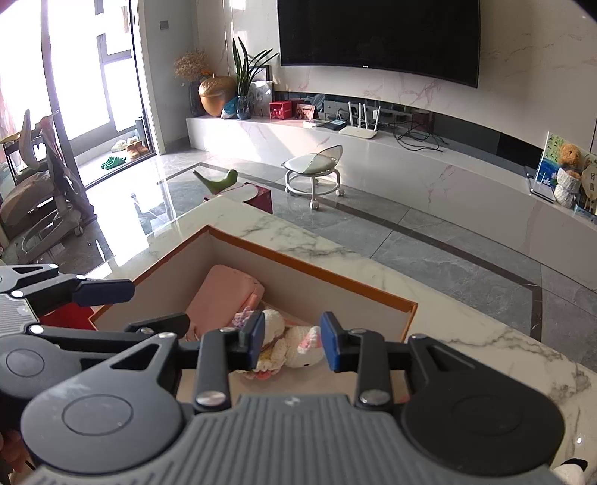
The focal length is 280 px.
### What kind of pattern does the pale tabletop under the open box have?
It has a marble-like pattern with grey veins.

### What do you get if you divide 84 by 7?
You get 12

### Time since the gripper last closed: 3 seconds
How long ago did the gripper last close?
3 seconds ago

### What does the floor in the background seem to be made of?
It seems to be made of shiny grey stone or ceramic tiles.

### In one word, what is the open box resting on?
Table

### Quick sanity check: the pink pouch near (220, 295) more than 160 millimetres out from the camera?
yes

